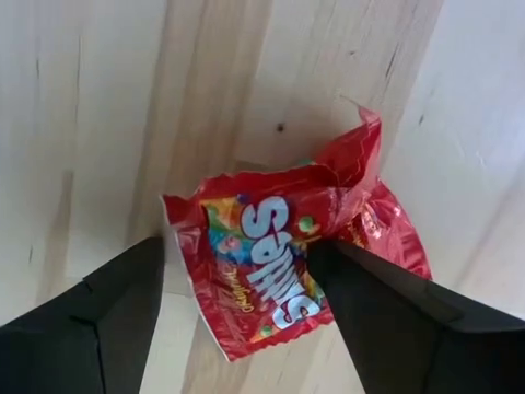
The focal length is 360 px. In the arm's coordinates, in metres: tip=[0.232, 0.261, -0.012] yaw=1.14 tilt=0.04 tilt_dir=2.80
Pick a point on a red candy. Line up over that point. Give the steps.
Red candy: pixel (275, 263)
Where the gripper would land: (252, 256)
Error right in the picture ~ 0.005 m
Error up in the picture ~ 0.006 m
Picture right, in the arm's axes = (cos(yaw), sin(yaw)) = (cos(1.14), sin(1.14)) = (0.418, 0.909)
Picture up, in the arm's axes = (-sin(yaw), cos(yaw)) = (-0.909, 0.418)
Move = error right * picture right + error up * picture up = 0.005 * (0.418, 0.909) + 0.006 * (-0.909, 0.418) = (-0.003, 0.007) m
New position = tip + move = (0.232, 0.261) + (-0.003, 0.007) = (0.229, 0.268) m
Length of the move = sqrt((-0.003)**2 + 0.007**2) = 0.008 m
Lined up before the move (within 0.02 m)? 0.008 < 0.02, so yes
